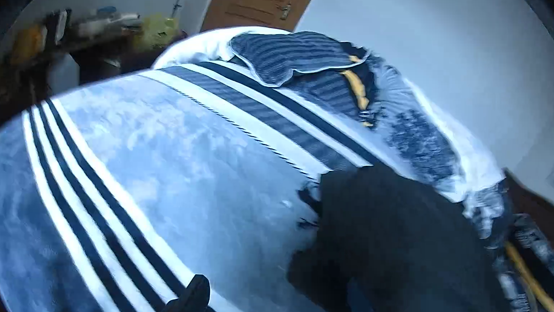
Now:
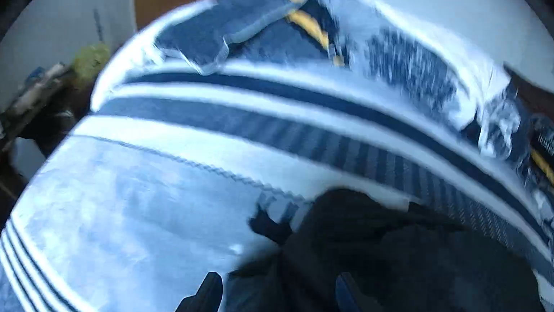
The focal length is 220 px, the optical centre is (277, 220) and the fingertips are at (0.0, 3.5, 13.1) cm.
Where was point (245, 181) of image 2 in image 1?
[294, 166]
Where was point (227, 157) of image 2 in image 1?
[282, 147]
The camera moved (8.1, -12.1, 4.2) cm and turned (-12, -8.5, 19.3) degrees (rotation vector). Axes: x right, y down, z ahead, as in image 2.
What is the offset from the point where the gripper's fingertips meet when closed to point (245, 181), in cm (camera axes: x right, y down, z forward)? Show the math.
In image 1: (294, 166)
Lens distortion: small
Corrected for the turn = (294, 166) rotated by (12, 8.5, -19.3) degrees = (301, 104)
Shift in y = 104 - 181 = -77 px
Pixels from centre = 104 - 220 = -116 px
Depth = (focal length * move down - pixels from centre * move ahead) / shift = (220 * (-12.1) - (-116) * 4.2) / (-77) = (-2662 - (-487.2)) / (-77) = -2174.8 / (-77) = 28.2 cm
Right of the camera = (x - centre x) * depth / focal length = (245 - 277) * 28.2 / 220 = -4.1 cm
Down from the camera = (y - centre y) * depth / focal length = (181 - 220) * 28.2 / 220 = -5.0 cm
From the fingertips = (right, down, depth) - fingertips = (-4.1, -5.0, 28.2) - (0.0, 3.5, 13.1) = (-4.1, -8.5, 15.1) cm
Is that point where the fingertips would close? no
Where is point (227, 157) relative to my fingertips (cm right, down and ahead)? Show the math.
In image 1: (282, 147)
Lens distortion: small
Corrected for the turn = (282, 147) rotated by (12, 8.5, -19.3) degrees = (281, 88)
Shift in y = 88 - 157 = -69 px
Pixels from centre = 88 - 220 = -132 px
Depth = (focal length * move down - pixels from centre * move ahead) / shift = (220 * (-12.1) - (-132) * 4.2) / (-69) = (-2662 - (-554.4)) / (-69) = -2107.6 / (-69) = 30.5 cm
Right of the camera: about -7.2 cm
Down from the camera: about -9.0 cm
From the fingertips = (right, down, depth) - fingertips = (-7.2, -9.0, 30.5) - (0.0, 3.5, 13.1) = (-7.2, -12.5, 17.4) cm
Is that point where the fingertips would close? no
